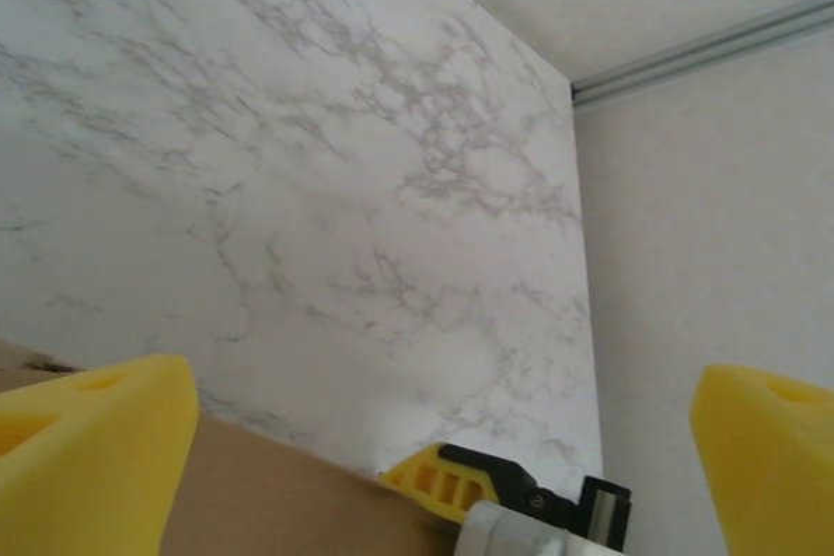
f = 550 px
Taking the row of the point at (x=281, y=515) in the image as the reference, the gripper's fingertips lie above it.
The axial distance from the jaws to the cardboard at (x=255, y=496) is 3 centimetres.
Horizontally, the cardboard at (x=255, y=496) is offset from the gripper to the left.
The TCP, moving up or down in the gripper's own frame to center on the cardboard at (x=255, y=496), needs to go 8 centimetres down.
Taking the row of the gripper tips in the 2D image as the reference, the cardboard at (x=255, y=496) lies below it.
